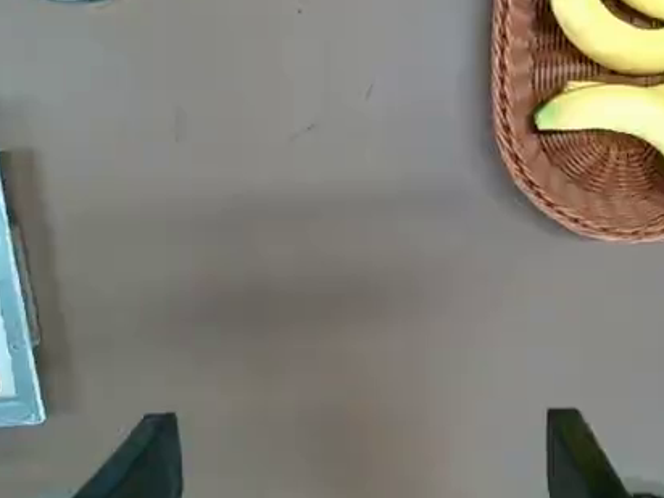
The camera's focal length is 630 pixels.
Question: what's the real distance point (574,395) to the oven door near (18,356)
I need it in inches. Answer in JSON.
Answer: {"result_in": 22.7}

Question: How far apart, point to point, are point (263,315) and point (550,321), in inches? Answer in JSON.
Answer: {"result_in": 11.6}

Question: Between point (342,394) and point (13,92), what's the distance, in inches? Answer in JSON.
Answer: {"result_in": 17.9}

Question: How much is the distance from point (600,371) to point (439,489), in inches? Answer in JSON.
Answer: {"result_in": 8.4}

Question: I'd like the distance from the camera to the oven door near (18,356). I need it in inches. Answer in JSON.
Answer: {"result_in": 27.3}

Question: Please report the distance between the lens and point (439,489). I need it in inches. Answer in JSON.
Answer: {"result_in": 26.9}

